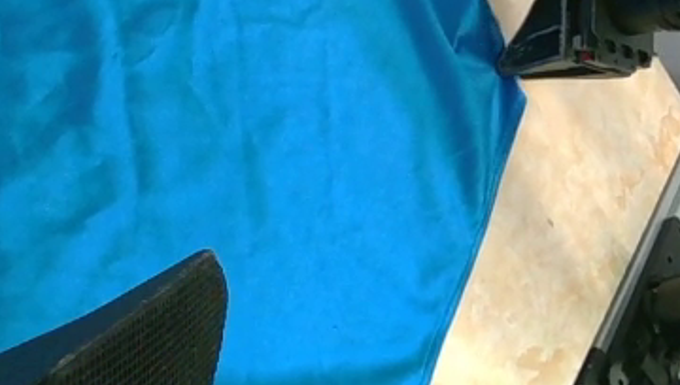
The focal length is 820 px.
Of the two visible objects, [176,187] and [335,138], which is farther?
[335,138]

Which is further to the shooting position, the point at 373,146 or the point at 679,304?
the point at 679,304

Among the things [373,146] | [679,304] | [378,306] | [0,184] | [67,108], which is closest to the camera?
[0,184]

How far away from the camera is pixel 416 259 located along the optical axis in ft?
1.640

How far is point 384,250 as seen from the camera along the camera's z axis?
1.596ft

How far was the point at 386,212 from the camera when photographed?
0.494 meters

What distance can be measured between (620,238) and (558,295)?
105 mm

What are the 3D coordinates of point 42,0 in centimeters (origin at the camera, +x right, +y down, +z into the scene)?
(-13.6, -8.9, 39.9)

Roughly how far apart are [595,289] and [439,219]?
0.549 feet

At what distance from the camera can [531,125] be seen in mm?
609

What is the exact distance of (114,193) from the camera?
39.6cm

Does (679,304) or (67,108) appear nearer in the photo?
(67,108)

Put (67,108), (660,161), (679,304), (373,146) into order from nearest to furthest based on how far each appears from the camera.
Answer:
(67,108) < (373,146) < (679,304) < (660,161)

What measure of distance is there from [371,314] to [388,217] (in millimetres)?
61

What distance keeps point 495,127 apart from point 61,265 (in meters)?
0.320

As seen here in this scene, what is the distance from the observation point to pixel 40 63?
39.2cm

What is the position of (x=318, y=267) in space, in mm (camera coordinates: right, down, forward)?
(-10, 41, 454)

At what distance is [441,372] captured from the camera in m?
0.489

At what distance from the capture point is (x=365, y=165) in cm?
49.5

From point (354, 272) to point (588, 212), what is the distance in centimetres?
24.6

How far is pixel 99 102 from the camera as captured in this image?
40.3 centimetres

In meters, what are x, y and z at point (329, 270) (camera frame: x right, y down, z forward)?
(-0.004, 0.043, 0.458)

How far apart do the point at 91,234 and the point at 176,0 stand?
13.7cm
